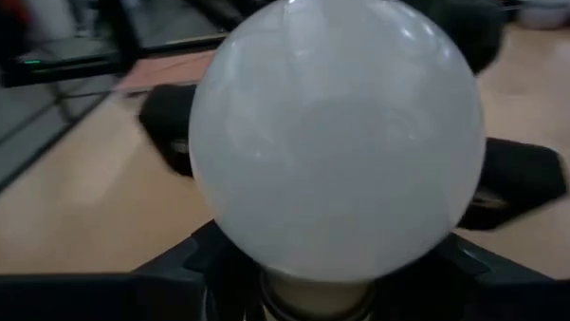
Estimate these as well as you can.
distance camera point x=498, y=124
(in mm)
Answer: Point x=498, y=124 sits about 286 mm away.
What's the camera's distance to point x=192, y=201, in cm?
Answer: 25.4 cm, roughly.
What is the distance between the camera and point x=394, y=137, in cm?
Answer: Around 5.6 cm.
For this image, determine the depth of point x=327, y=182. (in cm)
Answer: Somewhere near 5.7 cm.
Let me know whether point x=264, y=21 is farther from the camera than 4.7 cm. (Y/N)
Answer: Y
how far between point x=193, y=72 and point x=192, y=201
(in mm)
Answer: 260 mm or so.
